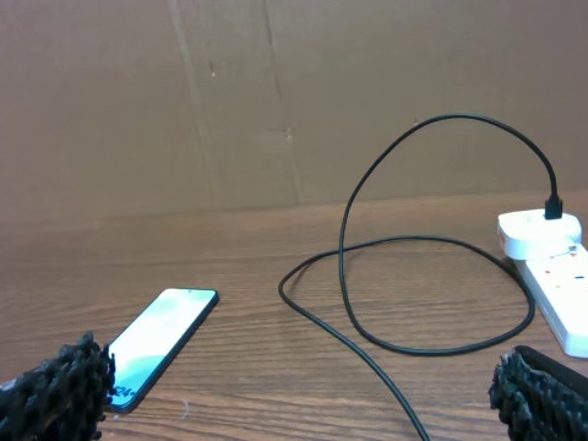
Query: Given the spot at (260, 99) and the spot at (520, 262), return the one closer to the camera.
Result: the spot at (520, 262)
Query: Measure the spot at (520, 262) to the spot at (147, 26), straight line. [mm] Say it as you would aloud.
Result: five hundred ninety-four millimetres
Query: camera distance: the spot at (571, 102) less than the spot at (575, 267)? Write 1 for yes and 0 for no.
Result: 0
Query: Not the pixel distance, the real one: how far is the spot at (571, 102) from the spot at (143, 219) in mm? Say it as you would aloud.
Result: six hundred ninety-four millimetres
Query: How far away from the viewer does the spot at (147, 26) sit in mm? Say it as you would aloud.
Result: five hundred ninety-nine millimetres
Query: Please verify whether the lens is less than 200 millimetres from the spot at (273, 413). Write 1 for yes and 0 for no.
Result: 0
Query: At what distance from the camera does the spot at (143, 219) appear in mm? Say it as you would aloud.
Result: seven hundred twenty-eight millimetres
